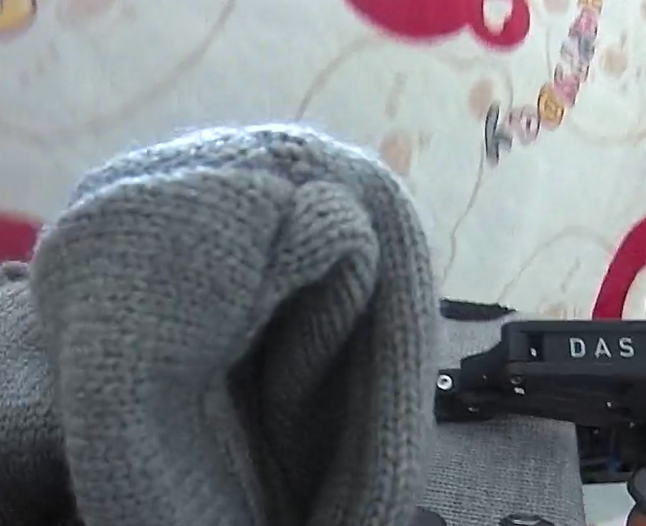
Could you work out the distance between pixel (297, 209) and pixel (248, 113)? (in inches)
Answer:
Approximately 16.1 inches.
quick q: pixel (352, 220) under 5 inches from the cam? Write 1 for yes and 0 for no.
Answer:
1
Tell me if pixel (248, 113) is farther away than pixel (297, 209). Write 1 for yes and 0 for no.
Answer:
1
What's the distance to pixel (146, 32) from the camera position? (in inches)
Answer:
Approximately 16.5 inches.
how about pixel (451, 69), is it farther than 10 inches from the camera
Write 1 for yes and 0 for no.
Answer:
1
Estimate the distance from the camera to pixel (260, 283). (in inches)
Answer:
Approximately 2.8 inches.
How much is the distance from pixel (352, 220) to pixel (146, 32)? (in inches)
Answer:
Approximately 15.9 inches.
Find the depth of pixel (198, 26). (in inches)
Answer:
Approximately 17.0 inches.
